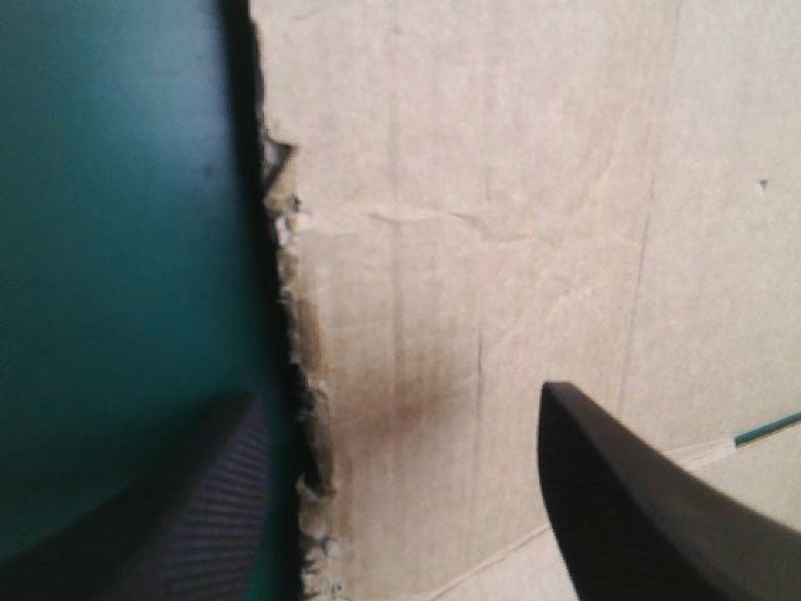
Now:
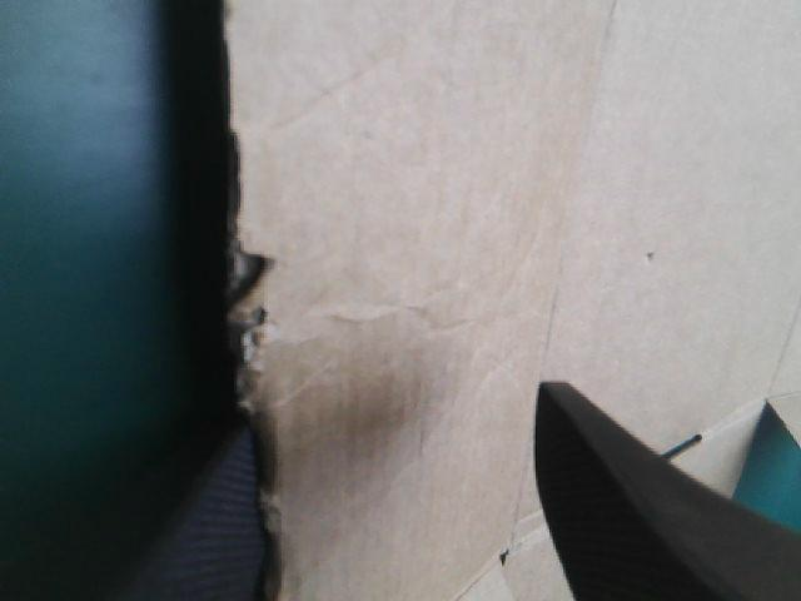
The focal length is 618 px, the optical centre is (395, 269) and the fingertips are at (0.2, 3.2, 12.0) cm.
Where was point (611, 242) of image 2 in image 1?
[713, 165]
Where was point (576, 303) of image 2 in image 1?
[673, 233]
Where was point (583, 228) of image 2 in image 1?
[677, 148]
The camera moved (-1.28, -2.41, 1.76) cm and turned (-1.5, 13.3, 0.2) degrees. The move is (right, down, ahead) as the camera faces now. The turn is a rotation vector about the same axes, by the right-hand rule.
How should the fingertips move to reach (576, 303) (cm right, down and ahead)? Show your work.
Match in image 1: (673, 233)
Lens distortion: small
With the camera's turn undone = (673, 233) rotated by (1.5, -13.3, -0.2) degrees = (514, 219)
Parallax in y = 219 − 303 = -84 px
Pixels from centre = 219 − 269 = -50 px
Depth = (focal length × move down − pixels from centre × move ahead) / parallax = (618 × (-2.41) − (-50) × 1.76) / (-84) = (-1489.38 − (-88)) / (-84) = -1401.38 / (-84) = 16.7 cm
Right of the camera = (x − centre x) × depth / focal length = (576 − 395) × 16.7 / 618 = 4.9 cm
Down from the camera = (y − centre y) × depth / focal length = (303 − 269) × 16.7 / 618 = 0.9 cm
Offset = (right, down, depth) − fingertips = (4.9, 0.9, 16.7) − (0.2, 3.2, 12.0) = (4.7, -2.3, 4.7) cm
Between the fingers? no
